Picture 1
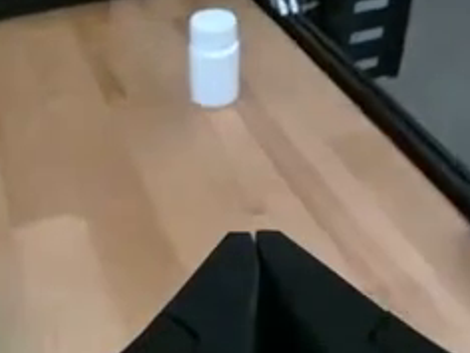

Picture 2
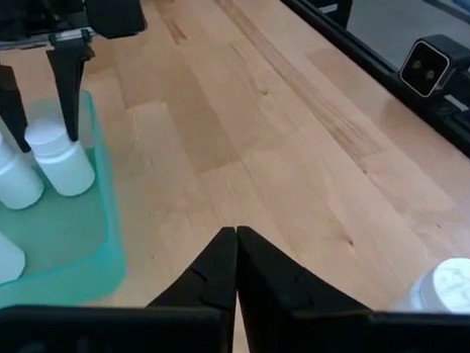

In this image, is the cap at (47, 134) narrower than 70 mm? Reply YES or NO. YES
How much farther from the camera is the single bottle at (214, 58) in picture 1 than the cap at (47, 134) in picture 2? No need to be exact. 231 mm
